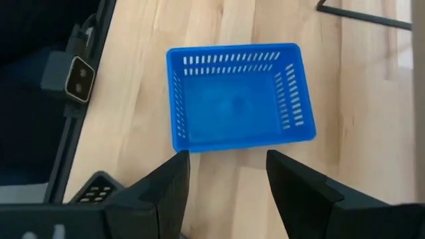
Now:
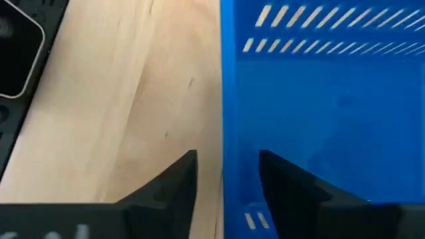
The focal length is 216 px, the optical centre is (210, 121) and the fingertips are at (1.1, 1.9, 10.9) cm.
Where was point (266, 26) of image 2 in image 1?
[188, 64]
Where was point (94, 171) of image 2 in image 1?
[121, 133]
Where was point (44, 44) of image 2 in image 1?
[93, 77]
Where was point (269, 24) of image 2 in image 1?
[189, 63]
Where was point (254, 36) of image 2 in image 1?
[186, 68]
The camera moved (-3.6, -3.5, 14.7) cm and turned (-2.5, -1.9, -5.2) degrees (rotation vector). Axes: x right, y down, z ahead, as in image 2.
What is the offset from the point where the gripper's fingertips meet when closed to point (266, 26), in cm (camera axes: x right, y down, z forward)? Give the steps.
In image 1: (188, 64)
Lens distortion: small
Corrected for the turn = (188, 64) rotated by (2.5, 1.9, 5.2) degrees = (201, 52)
Parallax in x = 201 - 266 = -65 px
Pixels from centre = 201 - 210 = -9 px
Depth = (focal length * move right - pixels from centre * move ahead) / parallax = (216 * (-3.6) - (-9) * 14.7) / (-65) = (-777.6 - (-132.3)) / (-65) = -645.3 / (-65) = 9.9 cm
Right of the camera = (x - centre x) * depth / focal length = (266 - 210) * 9.9 / 216 = 2.6 cm
Down from the camera = (y - centre y) * depth / focal length = (26 - 121) * 9.9 / 216 = -4.4 cm
From the fingertips = (right, down, depth) - fingertips = (2.6, -4.4, 9.9) - (1.1, 1.9, 10.9) = (1.5, -6.3, -1.0) cm
Between the fingers? no
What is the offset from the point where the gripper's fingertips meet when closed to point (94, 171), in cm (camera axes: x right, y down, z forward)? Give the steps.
In image 1: (121, 133)
Lens distortion: small
Corrected for the turn = (121, 133) rotated by (2.5, 1.9, 5.2) degrees = (129, 116)
Parallax in y = 116 - 171 = -55 px
Pixels from centre = 116 - 121 = -5 px
Depth = (focal length * move down - pixels from centre * move ahead) / parallax = (216 * (-3.5) - (-5) * 14.7) / (-55) = (-756 - (-73.5)) / (-55) = -682.5 / (-55) = 12.4 cm
Right of the camera = (x - centre x) * depth / focal length = (94 - 210) * 12.4 / 216 = -6.7 cm
Down from the camera = (y - centre y) * depth / focal length = (171 - 121) * 12.4 / 216 = 2.9 cm
From the fingertips = (right, down, depth) - fingertips = (-6.7, 2.9, 12.4) - (1.1, 1.9, 10.9) = (-7.8, 1.0, 1.5) cm
Between the fingers? no
